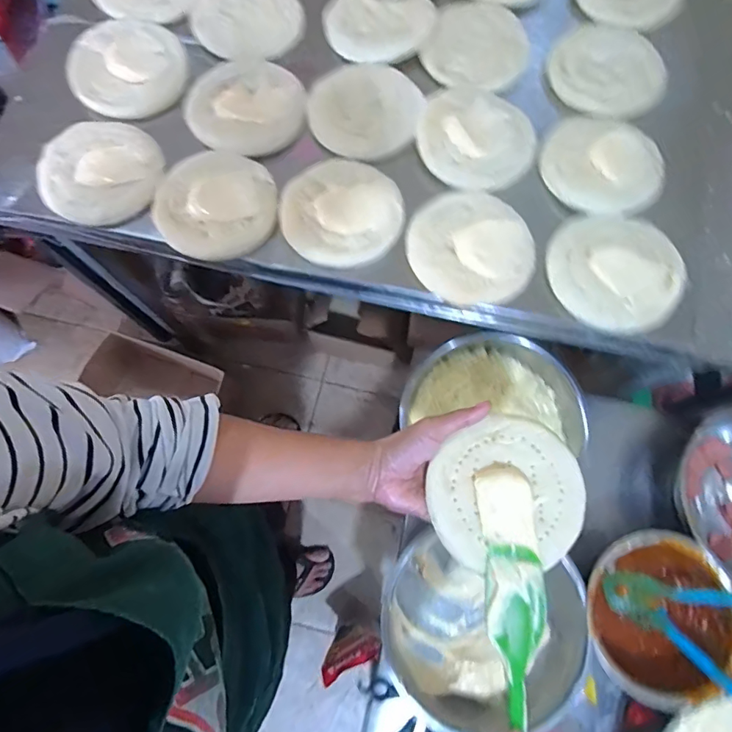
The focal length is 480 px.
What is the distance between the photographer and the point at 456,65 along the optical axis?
650 millimetres

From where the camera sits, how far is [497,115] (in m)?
0.62

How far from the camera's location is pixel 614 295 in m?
0.54

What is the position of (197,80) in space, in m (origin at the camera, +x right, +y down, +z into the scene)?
(-0.222, -0.375, 0.633)

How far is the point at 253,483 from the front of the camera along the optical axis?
394 mm

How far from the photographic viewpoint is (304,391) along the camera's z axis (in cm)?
137.4

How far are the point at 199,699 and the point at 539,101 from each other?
741 mm

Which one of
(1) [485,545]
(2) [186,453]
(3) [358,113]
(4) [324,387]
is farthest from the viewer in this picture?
(4) [324,387]

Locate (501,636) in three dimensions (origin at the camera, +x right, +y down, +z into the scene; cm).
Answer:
(11.4, 22.7, 40.5)

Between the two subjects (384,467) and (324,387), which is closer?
(384,467)

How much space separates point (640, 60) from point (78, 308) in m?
1.46

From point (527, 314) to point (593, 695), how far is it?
51.3 cm

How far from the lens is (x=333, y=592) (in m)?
1.19

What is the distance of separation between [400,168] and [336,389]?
2.693ft

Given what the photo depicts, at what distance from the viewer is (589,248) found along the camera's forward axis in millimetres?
561

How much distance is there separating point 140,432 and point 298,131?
17.83 inches

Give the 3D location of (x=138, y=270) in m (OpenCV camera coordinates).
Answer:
(-0.594, -0.249, 1.259)

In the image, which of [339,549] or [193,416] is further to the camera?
[339,549]

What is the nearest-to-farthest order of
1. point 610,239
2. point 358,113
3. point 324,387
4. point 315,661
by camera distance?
point 610,239
point 358,113
point 315,661
point 324,387

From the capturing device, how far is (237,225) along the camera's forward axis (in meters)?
0.57

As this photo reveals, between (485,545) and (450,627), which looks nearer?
(485,545)

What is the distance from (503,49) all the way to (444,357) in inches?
17.16

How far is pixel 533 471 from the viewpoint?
0.45 m
